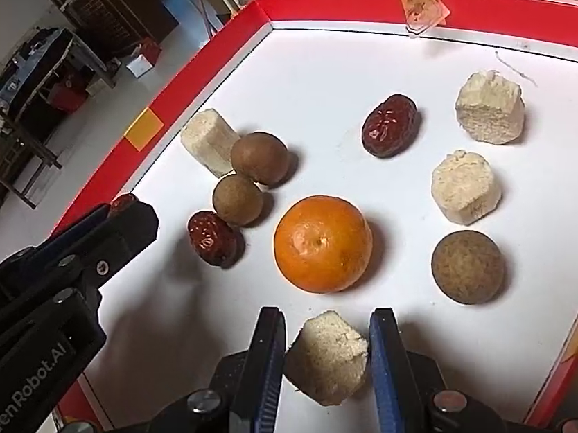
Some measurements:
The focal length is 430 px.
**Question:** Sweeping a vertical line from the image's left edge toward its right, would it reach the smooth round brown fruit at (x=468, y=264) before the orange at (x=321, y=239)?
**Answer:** no

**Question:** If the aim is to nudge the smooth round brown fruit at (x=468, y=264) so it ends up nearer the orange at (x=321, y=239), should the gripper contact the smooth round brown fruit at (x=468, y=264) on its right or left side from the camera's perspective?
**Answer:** right

